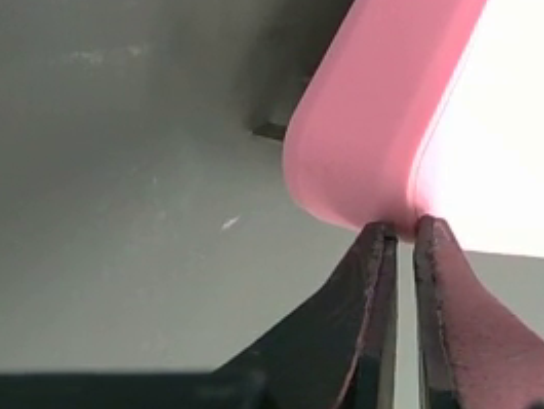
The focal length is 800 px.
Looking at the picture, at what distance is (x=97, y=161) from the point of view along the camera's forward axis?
0.520ft

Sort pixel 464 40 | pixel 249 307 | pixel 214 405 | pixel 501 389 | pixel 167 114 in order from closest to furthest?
pixel 214 405 < pixel 501 389 < pixel 464 40 < pixel 167 114 < pixel 249 307

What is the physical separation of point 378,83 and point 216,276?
6.3 cm

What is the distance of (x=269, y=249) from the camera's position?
0.192m

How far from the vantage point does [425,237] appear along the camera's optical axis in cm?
13.2

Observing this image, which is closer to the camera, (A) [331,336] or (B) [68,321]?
(A) [331,336]

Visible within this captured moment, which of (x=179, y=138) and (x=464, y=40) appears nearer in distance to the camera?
(x=464, y=40)

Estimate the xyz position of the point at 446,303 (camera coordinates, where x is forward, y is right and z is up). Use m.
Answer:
(0.101, 0.022, -0.012)

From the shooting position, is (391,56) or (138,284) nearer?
(391,56)

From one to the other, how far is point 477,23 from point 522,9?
0.018 meters

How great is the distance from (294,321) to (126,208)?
2.98 inches

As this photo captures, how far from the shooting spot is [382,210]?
14.4cm

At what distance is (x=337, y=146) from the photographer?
0.147 m

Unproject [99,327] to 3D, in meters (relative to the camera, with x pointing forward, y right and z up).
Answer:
(0.172, -0.034, -0.025)

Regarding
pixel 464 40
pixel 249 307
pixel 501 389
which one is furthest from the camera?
pixel 249 307

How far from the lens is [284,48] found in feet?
0.573

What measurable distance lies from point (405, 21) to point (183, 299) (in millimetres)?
78

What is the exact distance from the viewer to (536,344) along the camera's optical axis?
0.087 m

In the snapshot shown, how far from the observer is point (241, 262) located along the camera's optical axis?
188mm

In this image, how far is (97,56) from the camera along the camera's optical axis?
0.495ft

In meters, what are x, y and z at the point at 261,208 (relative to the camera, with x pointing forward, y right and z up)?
(0.187, -0.002, -0.001)

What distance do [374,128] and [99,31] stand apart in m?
0.053
